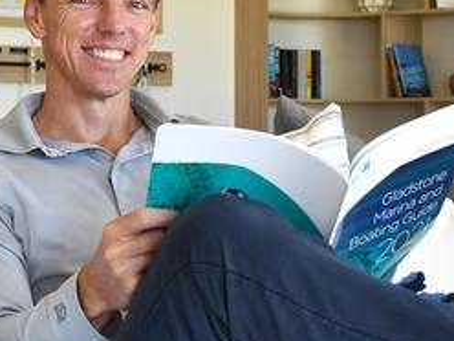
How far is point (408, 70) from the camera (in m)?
7.402
